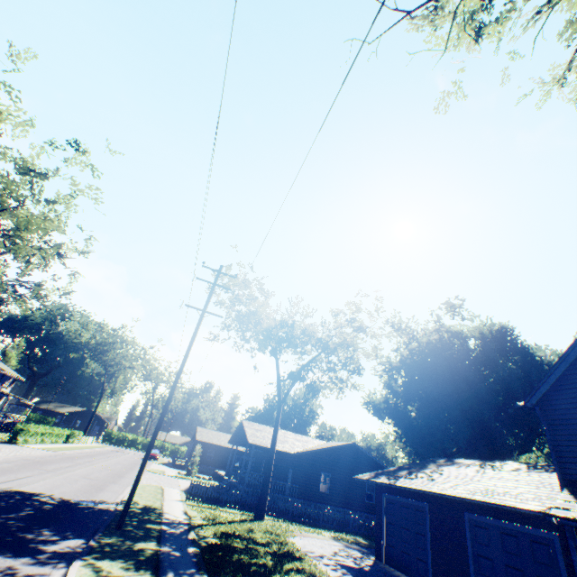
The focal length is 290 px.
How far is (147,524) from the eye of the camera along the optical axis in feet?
38.8

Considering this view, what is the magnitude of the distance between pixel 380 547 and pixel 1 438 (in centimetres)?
3837

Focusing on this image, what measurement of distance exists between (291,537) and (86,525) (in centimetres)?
1056

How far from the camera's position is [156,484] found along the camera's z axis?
23297mm

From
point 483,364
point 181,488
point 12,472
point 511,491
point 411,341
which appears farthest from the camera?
point 411,341

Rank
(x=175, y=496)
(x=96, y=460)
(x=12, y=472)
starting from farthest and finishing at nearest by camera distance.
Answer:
1. (x=96, y=460)
2. (x=175, y=496)
3. (x=12, y=472)

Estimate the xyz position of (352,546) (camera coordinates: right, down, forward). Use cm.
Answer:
(384, 1537, 1717)

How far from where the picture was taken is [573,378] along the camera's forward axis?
10188 millimetres

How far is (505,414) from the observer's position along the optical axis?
1430 inches

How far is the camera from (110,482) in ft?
65.2

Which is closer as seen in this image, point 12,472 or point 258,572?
point 258,572

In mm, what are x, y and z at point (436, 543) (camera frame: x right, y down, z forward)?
(6526, 11208, 12695)

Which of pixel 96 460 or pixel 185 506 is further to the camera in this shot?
pixel 96 460

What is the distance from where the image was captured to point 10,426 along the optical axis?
3753 cm

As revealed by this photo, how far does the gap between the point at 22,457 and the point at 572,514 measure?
104 feet

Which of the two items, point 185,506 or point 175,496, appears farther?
point 175,496

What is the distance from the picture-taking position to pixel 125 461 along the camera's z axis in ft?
122

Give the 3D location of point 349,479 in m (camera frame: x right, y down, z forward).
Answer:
(5.95, 18.64, 28.20)

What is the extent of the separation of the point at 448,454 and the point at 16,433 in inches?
1917

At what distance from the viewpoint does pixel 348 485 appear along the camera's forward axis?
2792 cm

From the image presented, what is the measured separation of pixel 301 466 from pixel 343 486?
470 centimetres

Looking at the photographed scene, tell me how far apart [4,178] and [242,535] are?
26.9 m

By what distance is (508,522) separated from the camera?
1050 cm
